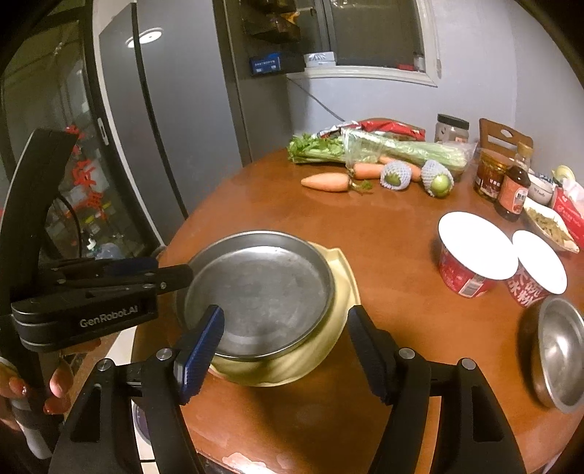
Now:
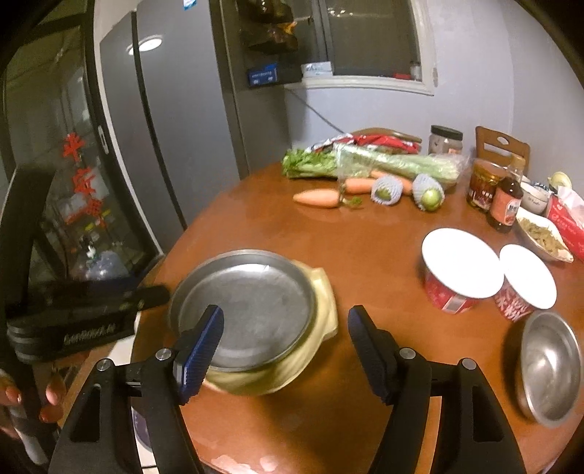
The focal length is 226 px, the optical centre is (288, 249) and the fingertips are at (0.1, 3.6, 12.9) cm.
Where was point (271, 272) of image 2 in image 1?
[283, 254]
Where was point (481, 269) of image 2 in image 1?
[496, 252]
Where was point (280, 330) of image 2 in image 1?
[296, 313]
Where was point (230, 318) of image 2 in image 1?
[241, 301]
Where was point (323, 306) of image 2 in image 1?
[342, 287]
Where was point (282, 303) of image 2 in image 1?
[297, 285]
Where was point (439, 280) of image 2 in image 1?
[458, 261]
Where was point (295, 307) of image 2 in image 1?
[311, 289]
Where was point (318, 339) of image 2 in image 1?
[341, 320]
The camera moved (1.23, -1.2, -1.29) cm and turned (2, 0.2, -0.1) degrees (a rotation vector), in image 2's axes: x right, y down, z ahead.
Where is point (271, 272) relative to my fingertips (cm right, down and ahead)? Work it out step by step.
Match in image 1: (283, 254)
Lens distortion: small
With the camera's turn undone = (283, 254) rotated by (-2, -0.2, 0.1) degrees = (282, 262)
Parallax in x = 282 - 271 = 11 px
Pixels from centre = 282 - 288 = -6 px
Depth = (focal length × move right - pixels from centre × move ahead) / parallax = (226 × 1.23 - (-6) × (-1.29)) / 11 = (277.98 - 7.74) / 11 = 270.24 / 11 = 24.6 cm
Right of the camera = (x - centre x) × depth / focal length = (271 - 288) × 24.6 / 226 = -1.9 cm
Down from the camera = (y - centre y) × depth / focal length = (272 - 249) × 24.6 / 226 = 2.5 cm
Offset = (right, down, depth) - fingertips = (-1.9, 2.5, 24.6) - (0.1, 3.6, 12.9) = (-2.0, -1.1, 11.7) cm
Between the fingers? no
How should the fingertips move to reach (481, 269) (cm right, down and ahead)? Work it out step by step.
Match in image 1: (496, 252)
Lens distortion: too large to triangulate
Depth ≈ 18.5 cm
Right of the camera ≈ 21.9 cm
Down from the camera ≈ 2.3 cm
Offset = (right, down, depth) - fingertips = (21.9, 2.3, 18.5) - (0.1, 3.6, 12.9) = (21.8, -1.3, 5.6) cm
Between the fingers? no
